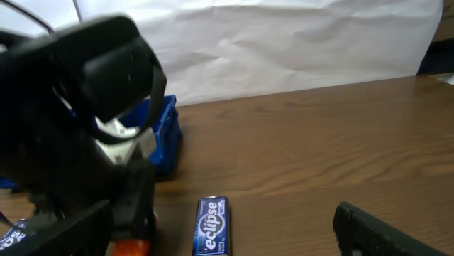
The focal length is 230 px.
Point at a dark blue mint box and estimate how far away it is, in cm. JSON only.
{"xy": [211, 235], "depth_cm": 25.6}
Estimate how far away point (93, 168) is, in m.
0.182
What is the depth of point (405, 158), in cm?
35.4
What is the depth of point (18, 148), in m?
0.137
